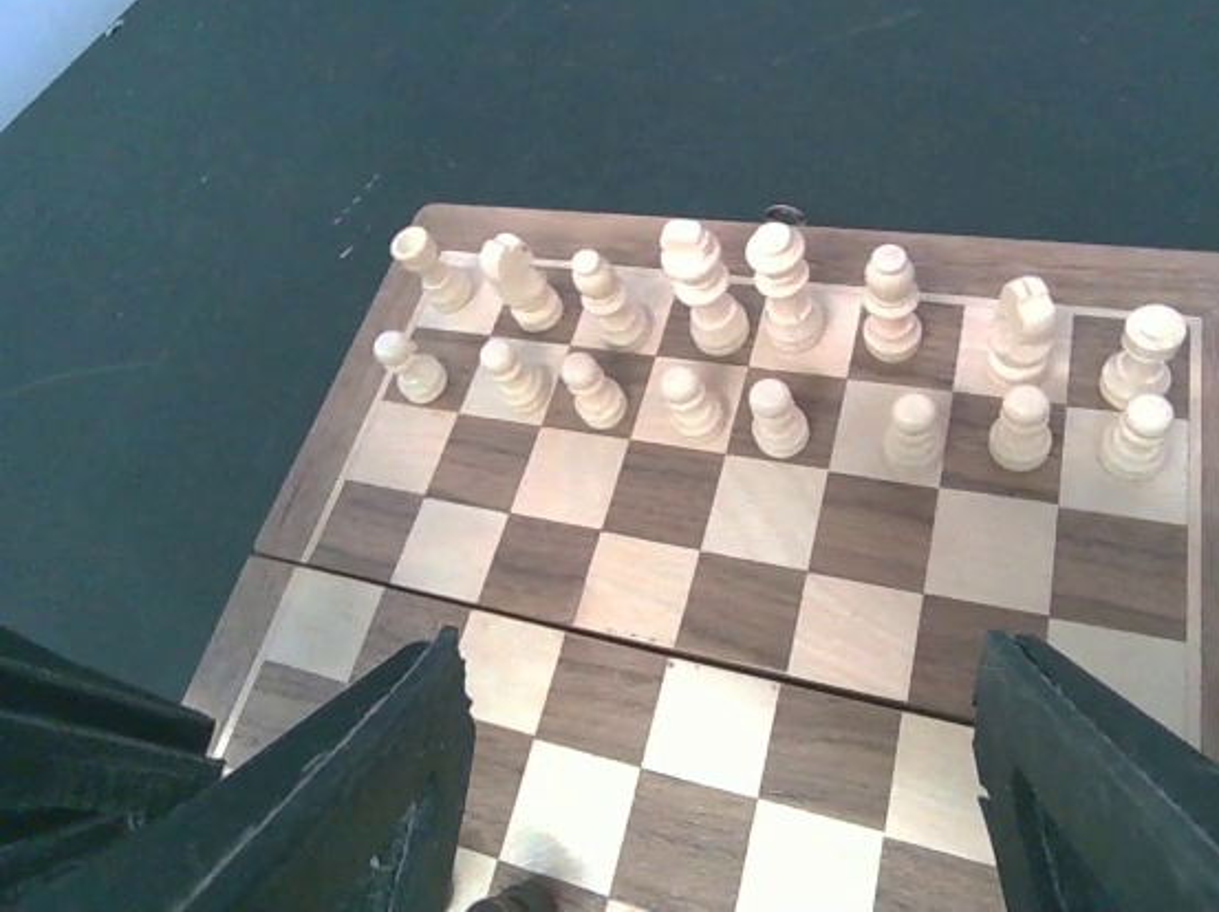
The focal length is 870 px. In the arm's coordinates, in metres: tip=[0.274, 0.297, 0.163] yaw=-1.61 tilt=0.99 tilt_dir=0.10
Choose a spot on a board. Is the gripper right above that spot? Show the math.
Board: at (829, 571)
Going straight down, the gripper lands at: (828, 788)
Error right in the picture: about 0.004 m
Error up in the picture: about 0.053 m
Picture right, in the arm's axes = (cos(yaw), sin(yaw)) = (cos(-1.61), sin(-1.61)) = (-0.039, -0.999)
Picture up, in the arm's axes = (-sin(yaw), cos(yaw)) = (0.999, -0.039)
Move = error right * picture right + error up * picture up = 0.004 * (-0.039, -0.999) + 0.053 * (0.999, -0.039) = (0.053, -0.006) m
Goal = tip + move = (0.274, 0.297) + (0.053, -0.006) = (0.327, 0.291) m
Distance to move = sqrt(0.053^2 + (-0.006)^2) = 0.053 m
Lined up (within 0.02 m)? 0.053 >= 0.02, so no
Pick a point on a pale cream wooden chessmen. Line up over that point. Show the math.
Pale cream wooden chessmen: at (448, 285)
Going straight down, the gripper lands at: (828, 788)
Error right in the picture: about -0.118 m
Error up in the picture: about 0.158 m
Picture right, in the arm's axes = (cos(yaw), sin(yaw)) = (cos(-1.61), sin(-1.61)) = (-0.039, -0.999)
Picture up, in the arm's axes = (-sin(yaw), cos(yaw)) = (0.999, -0.039)
Move = error right * picture right + error up * picture up = -0.118 * (-0.039, -0.999) + 0.158 * (0.999, -0.039) = (0.162, 0.112) m
Goal = tip + move = (0.274, 0.297) + (0.162, 0.112) = (0.436, 0.409) m
Distance to move = sqrt(0.162^2 + 0.112^2) = 0.197 m
Lined up before moving (within 0.02 m)? 0.197 >= 0.02, so no
